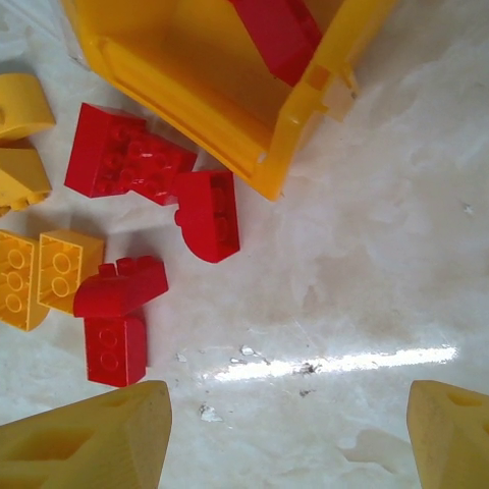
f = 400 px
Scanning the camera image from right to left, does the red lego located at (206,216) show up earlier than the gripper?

no

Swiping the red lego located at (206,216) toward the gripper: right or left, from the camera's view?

right

